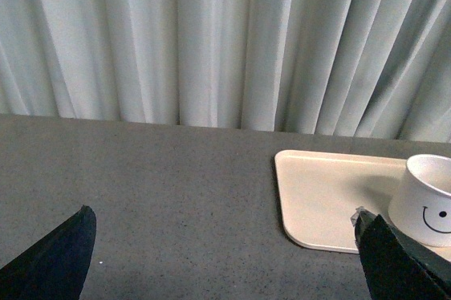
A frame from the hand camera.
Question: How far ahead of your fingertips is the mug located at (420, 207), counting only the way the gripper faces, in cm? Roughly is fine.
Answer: About 21 cm.

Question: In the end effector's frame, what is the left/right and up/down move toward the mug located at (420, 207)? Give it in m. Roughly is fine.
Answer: Go 0.26 m right and 0.17 m down.

